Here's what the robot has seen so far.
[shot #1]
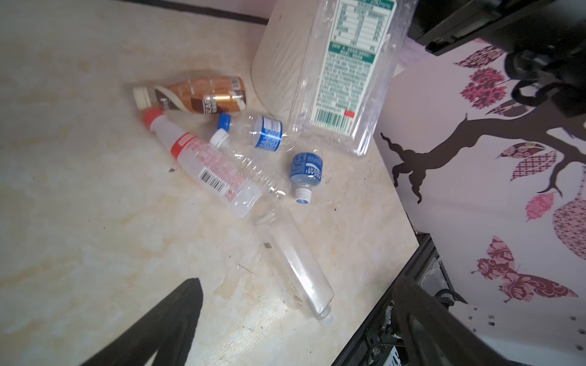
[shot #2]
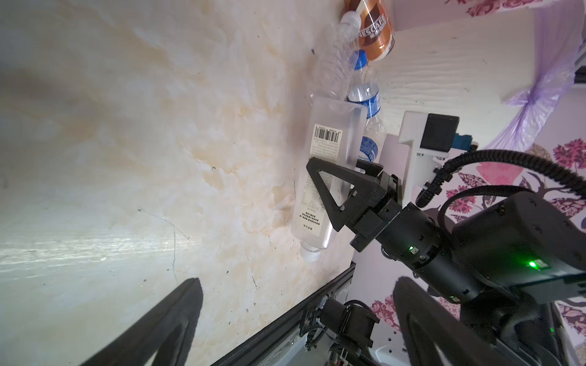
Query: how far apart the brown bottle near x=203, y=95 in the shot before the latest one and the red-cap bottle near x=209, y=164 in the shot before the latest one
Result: 11.2 cm
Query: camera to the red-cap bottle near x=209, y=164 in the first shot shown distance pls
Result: 30.2 cm
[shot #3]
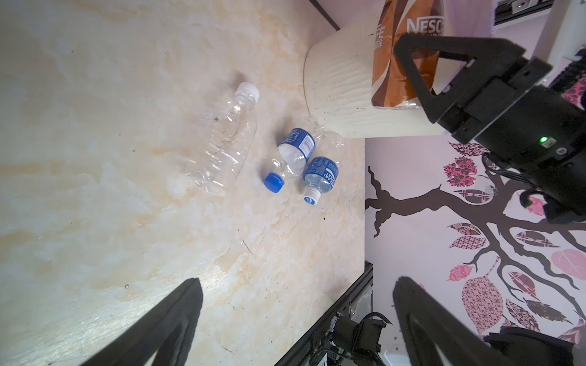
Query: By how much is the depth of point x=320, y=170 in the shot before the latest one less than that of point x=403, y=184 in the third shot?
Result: 48.6 cm
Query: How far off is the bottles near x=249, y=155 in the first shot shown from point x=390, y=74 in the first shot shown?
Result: 31.9 cm
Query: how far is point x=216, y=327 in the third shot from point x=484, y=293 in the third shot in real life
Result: 73.1 cm
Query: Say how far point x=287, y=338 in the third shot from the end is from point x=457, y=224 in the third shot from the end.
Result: 57.8 cm
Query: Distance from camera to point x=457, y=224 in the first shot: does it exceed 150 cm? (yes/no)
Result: No
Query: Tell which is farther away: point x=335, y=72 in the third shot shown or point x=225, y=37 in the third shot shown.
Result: Point x=335, y=72 in the third shot shown
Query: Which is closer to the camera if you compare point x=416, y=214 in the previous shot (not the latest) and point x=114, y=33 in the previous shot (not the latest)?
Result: Point x=114, y=33 in the previous shot (not the latest)
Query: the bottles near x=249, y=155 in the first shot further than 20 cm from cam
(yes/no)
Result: Yes
